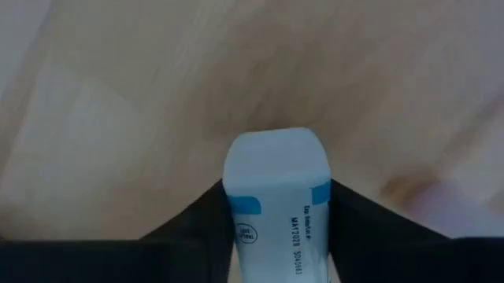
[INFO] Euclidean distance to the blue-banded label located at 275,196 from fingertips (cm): 3.1
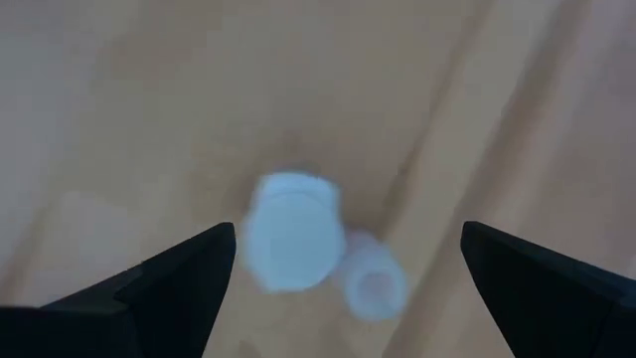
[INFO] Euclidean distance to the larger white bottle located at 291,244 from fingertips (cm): 2.4
